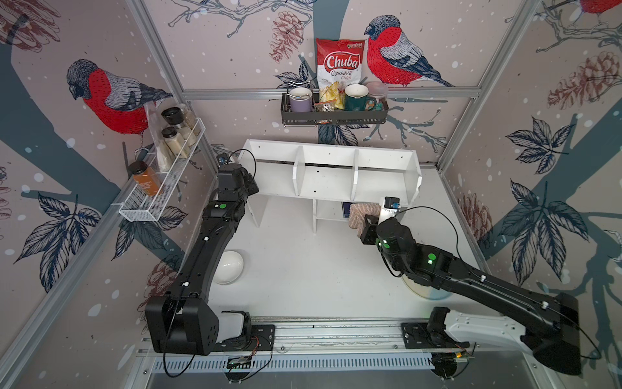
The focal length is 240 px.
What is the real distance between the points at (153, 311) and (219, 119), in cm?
86.3
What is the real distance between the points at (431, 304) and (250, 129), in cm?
103.2
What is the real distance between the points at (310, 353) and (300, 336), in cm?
5.8
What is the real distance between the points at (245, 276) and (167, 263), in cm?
29.0
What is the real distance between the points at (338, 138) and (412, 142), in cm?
38.5
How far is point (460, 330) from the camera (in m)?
0.59
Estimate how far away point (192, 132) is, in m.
0.86
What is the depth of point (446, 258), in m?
0.51
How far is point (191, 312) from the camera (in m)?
0.39
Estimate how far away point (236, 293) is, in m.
0.83
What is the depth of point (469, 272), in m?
0.48
